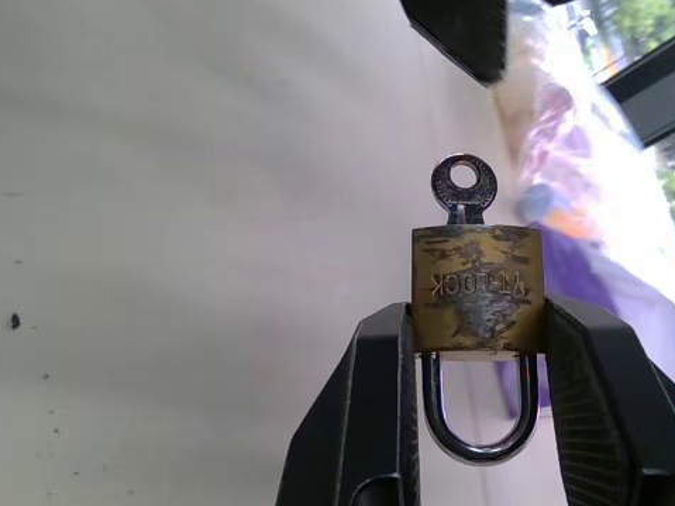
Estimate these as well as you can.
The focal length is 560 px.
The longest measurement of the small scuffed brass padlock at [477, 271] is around 6.2 centimeters.
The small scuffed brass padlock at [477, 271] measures 2.3 centimeters across.
